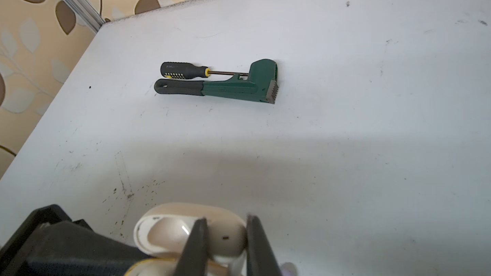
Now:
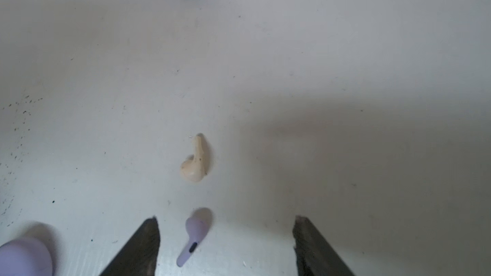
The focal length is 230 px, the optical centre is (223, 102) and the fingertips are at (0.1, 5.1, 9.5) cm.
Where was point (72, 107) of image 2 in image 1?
[184, 186]
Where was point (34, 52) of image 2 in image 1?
[159, 151]
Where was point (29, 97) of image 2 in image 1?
[155, 181]
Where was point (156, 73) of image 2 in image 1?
[242, 159]
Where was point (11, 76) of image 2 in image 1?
[143, 167]
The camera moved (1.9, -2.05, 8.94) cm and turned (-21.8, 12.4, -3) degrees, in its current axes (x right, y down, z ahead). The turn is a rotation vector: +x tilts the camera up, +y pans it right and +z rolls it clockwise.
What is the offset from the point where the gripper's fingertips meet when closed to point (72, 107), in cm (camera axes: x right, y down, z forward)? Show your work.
Same point in image 1: (184, 186)
Lens distortion: small
Corrected for the turn = (184, 186) rotated by (21.8, -12.4, 3) degrees = (131, 94)
Parallax in x = 131 - 72 = 59 px
Pixels from centre = 131 - 223 = -92 px
Depth = (focal length × move right - pixels from centre × move ahead) / parallax = (230 × 1.9 - (-92) × 8.94) / 59 = (437 - (-822.48)) / 59 = 1259.48 / 59 = 21.3 cm
Right of the camera = (x - centre x) × depth / focal length = (72 - 223) × 21.3 / 230 = -14.0 cm
Down from the camera = (y - centre y) × depth / focal length = (107 - 102) × 21.3 / 230 = 0.5 cm
From the fingertips = (right, down, depth) - fingertips = (-14.0, 0.5, 21.3) - (0.1, 5.1, 9.5) = (-14.1, -4.6, 11.8) cm
Between the fingers? no
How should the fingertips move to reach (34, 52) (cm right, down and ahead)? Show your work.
Same point in image 1: (159, 151)
Lens distortion: small
Corrected for the turn = (159, 151) rotated by (21.8, -12.4, 3) degrees = (101, 57)
Parallax in x = 101 - 34 = 67 px
Pixels from centre = 101 - 223 = -122 px
Depth = (focal length × move right - pixels from centre × move ahead) / parallax = (230 × 1.9 - (-122) × 8.94) / 67 = (437 - (-1090.68)) / 67 = 1527.68 / 67 = 22.8 cm
Right of the camera ≈ -18.8 cm
Down from the camera ≈ -4.6 cm
From the fingertips = (right, down, depth) - fingertips = (-18.8, -4.6, 22.8) - (0.1, 5.1, 9.5) = (-18.9, -9.7, 13.3) cm
Between the fingers? no
